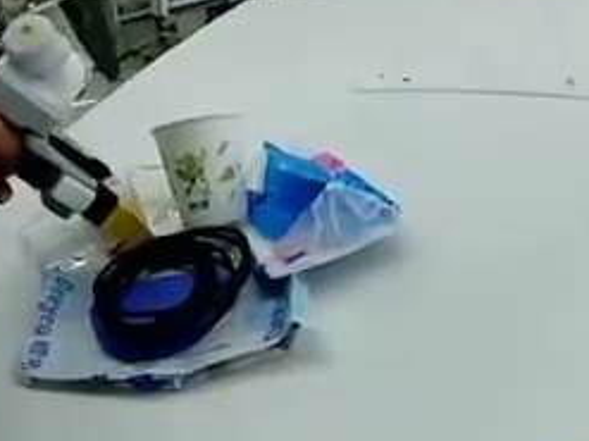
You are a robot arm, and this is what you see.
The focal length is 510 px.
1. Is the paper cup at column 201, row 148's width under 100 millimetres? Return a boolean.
True
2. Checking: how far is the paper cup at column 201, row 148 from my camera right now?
Roughly 35.0 centimetres.
